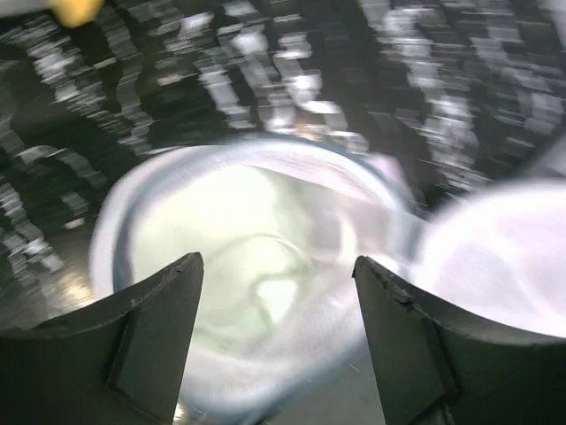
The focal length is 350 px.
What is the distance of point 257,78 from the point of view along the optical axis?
0.31 metres

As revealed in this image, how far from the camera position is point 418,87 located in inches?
14.94

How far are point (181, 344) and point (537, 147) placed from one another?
519mm

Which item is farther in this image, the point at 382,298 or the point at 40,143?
the point at 40,143

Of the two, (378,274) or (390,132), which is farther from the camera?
(390,132)

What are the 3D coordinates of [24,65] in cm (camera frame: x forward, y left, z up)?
(25.0, 19.1, 11.0)

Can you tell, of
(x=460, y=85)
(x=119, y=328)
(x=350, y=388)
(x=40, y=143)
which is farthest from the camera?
(x=460, y=85)

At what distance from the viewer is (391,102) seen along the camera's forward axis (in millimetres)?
367

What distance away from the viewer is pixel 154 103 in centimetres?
28.2

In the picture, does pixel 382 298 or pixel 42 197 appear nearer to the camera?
pixel 382 298

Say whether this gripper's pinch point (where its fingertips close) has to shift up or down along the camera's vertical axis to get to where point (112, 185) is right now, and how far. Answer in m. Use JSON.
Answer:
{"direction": "up", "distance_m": 0.043}

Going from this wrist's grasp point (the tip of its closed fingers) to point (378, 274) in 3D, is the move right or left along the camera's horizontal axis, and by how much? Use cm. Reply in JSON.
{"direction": "right", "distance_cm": 3.4}

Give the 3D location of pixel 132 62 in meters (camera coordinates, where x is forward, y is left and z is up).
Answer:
(0.276, 0.123, 0.124)

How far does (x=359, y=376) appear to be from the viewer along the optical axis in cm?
35.5

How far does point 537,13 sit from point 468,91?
165mm

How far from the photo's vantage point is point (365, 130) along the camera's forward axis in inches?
14.01

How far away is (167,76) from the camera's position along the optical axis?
11.25 inches

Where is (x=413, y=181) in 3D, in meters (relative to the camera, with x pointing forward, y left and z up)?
(0.379, -0.143, 0.037)

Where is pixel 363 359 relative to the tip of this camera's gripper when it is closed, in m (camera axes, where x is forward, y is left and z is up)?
(0.208, -0.085, -0.129)

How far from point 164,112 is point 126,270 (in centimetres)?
13.2

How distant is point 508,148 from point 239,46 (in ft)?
1.17

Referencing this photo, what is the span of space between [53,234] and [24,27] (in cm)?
15.3

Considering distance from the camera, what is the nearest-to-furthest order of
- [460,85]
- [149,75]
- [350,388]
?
[149,75] < [350,388] < [460,85]

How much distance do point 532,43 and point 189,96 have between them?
0.45 m

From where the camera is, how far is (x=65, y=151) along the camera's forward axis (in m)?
0.26

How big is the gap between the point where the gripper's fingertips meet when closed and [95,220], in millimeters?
189

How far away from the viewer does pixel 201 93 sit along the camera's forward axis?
29.6 cm
